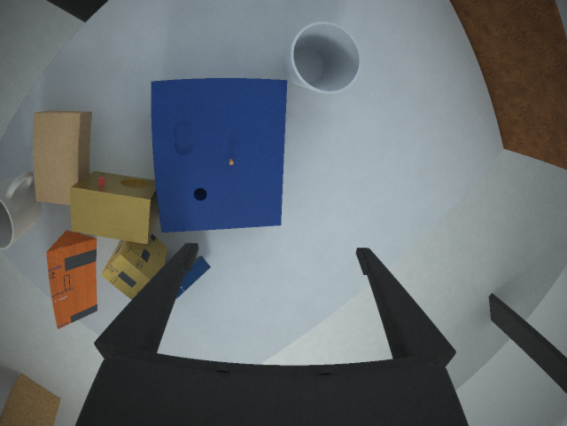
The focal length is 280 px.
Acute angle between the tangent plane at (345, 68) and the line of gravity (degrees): 9 deg
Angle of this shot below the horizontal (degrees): 64 deg
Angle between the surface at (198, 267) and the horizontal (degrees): 90 deg
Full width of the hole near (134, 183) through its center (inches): 1.4 inches
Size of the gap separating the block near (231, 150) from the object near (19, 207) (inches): 7.6 inches
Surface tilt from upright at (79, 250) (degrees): 38 deg
